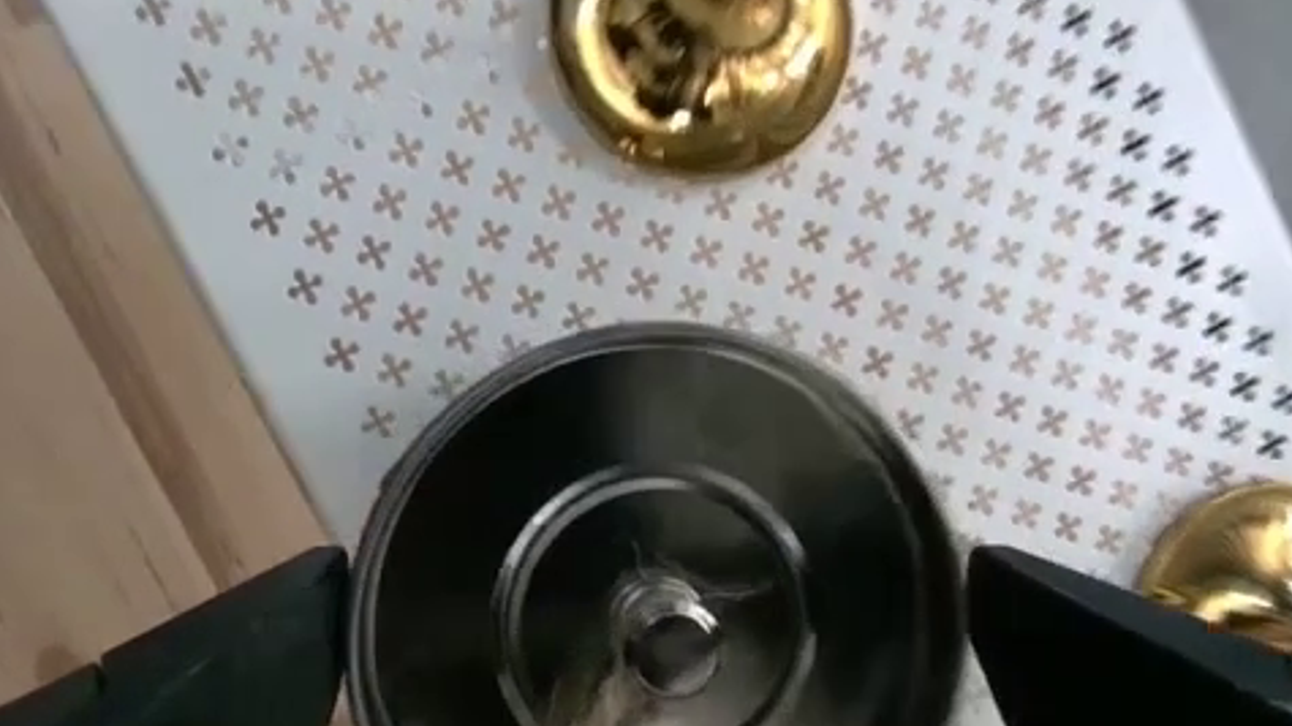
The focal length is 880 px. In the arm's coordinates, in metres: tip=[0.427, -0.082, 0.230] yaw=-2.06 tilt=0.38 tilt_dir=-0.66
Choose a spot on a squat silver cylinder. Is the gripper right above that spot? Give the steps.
Squat silver cylinder: pixel (659, 509)
Going straight down, the gripper lands at: (679, 578)
Gap right in the picture ≈ -0.003 m
Gap up in the picture ≈ 0.008 m
Picture right, in the arm's axes = (cos(yaw), sin(yaw)) = (cos(-2.06), sin(-2.06)) = (-0.470, -0.883)
Picture up, in the arm's axes = (-sin(yaw), cos(yaw)) = (0.883, -0.470)
Move = gap right × picture right + gap up × picture up = -0.003 × (-0.470, -0.883) + 0.008 × (0.883, -0.470) = (0.008, -0.001) m
New position = tip + move = (0.427, -0.082) + (0.008, -0.001) = (0.435, -0.083) m
Distance to move = √(0.008² + (-0.001)²) = 0.008 m
Lined up (within 0.02 m)? 0.008 < 0.02, so yes
